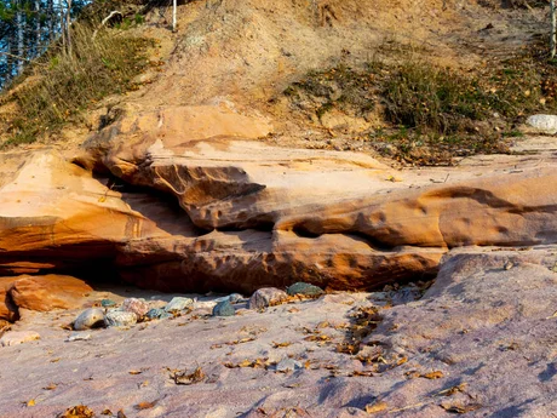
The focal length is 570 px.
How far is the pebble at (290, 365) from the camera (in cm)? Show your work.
Opposite edges: (276, 365), (303, 365)
Actual size: about 13.0 cm
Size in pixels = 303 - 276 = 27 px
Distance = focal length * actual size / size in pixels = 570 * 13.0 / 27 = 274.4 cm
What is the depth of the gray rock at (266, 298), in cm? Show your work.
Opposite edges: (248, 304), (286, 292)
Actual size: about 30.8 cm
Size in pixels = sqrt((286 - 248)^2 + (304 - 292)^2) = 40 px
Distance = focal length * actual size / size in pixels = 570 * 30.8 / 40 = 438.9 cm
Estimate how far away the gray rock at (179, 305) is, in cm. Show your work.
Opposite edges: (163, 308), (194, 300)
Actual size: about 28.5 cm
Size in pixels = sqrt((194 - 163)^2 + (308 - 300)^2) = 32 px
Distance = focal length * actual size / size in pixels = 570 * 28.5 / 32 = 507.7 cm
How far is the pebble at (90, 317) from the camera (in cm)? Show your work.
Opposite edges: (72, 321), (105, 315)
Actual size: about 28.9 cm
Size in pixels = sqrt((105 - 72)^2 + (321 - 315)^2) = 34 px
Distance = focal length * actual size / size in pixels = 570 * 28.9 / 34 = 484.5 cm
